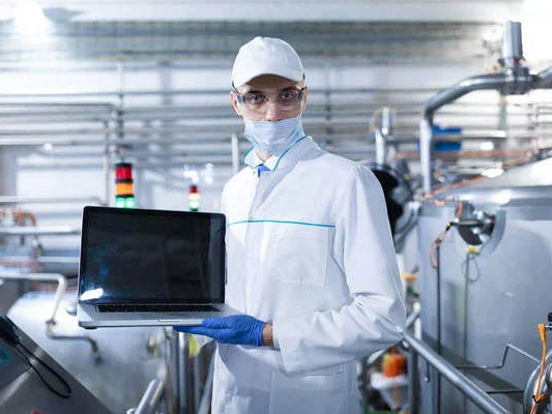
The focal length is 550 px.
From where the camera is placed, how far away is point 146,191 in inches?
166

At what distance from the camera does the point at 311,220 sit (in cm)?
103

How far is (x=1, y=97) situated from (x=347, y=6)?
2.80m

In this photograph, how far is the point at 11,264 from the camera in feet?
11.1

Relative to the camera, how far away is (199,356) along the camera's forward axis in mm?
2129

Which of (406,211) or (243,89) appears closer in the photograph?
(243,89)

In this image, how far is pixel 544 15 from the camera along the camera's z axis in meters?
3.94

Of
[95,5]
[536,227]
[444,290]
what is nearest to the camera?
[536,227]

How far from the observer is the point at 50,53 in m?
2.42

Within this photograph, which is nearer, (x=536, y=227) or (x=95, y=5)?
(x=536, y=227)

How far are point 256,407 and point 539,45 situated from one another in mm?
3988

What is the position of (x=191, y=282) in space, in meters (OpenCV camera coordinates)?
(-0.17, 0.15, 1.13)

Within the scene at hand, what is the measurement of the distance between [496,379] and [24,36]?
1.96 meters

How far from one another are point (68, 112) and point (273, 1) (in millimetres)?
1593

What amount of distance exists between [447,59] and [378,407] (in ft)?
8.96

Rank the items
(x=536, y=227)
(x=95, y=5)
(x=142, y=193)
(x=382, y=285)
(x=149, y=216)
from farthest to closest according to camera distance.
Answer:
(x=142, y=193)
(x=95, y=5)
(x=536, y=227)
(x=149, y=216)
(x=382, y=285)

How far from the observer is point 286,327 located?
0.95 metres

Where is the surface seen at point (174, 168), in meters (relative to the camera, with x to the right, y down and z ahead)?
(-0.78, -0.30, 4.24)

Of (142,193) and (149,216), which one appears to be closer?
(149,216)

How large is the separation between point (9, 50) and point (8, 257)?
1901mm

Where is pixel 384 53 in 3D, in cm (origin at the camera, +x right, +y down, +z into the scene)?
(84, -118, 423)

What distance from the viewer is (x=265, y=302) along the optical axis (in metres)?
1.05

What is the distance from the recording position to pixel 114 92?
368 centimetres
